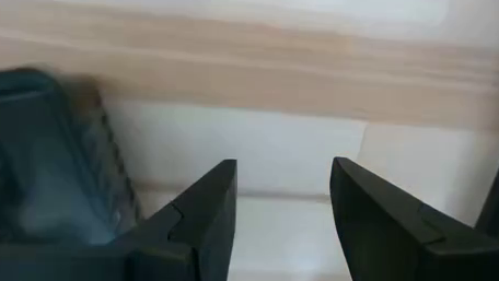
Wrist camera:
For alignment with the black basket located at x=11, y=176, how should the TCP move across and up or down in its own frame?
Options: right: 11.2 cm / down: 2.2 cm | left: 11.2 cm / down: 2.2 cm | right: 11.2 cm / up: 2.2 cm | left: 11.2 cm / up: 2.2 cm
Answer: left: 11.2 cm / down: 2.2 cm
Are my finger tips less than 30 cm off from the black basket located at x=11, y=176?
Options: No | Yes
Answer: Yes
